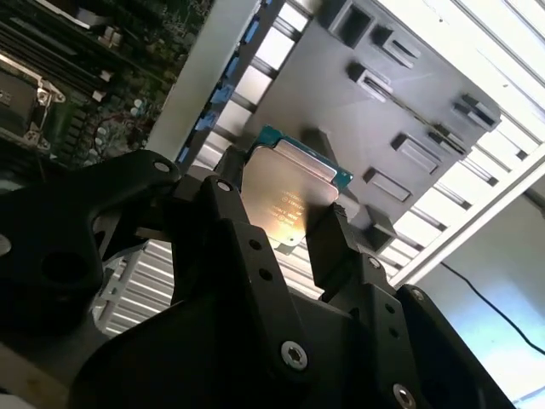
- Is the camera closer to the surface at column 519, row 32 than to the surface at column 539, row 220?
- yes
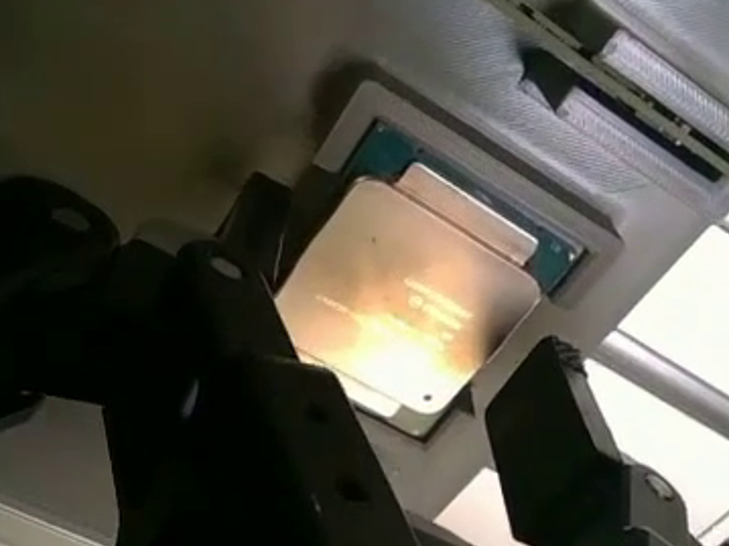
- Is the camera closer to the surface at column 587, row 86 than to the surface at column 537, row 368?
- yes
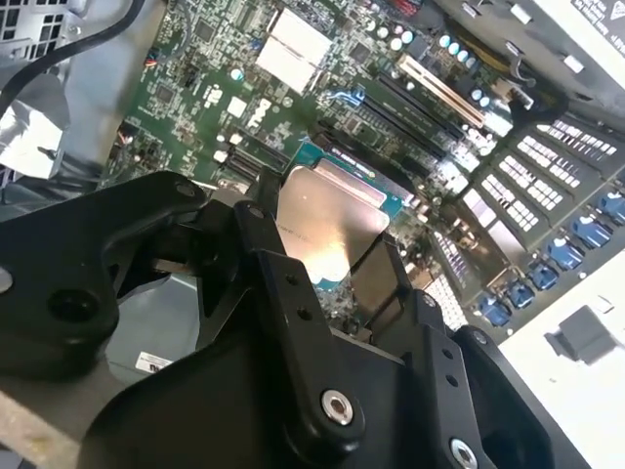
- Is the camera closer to the surface at column 374, row 56 than to the surface at column 373, row 329?
- no
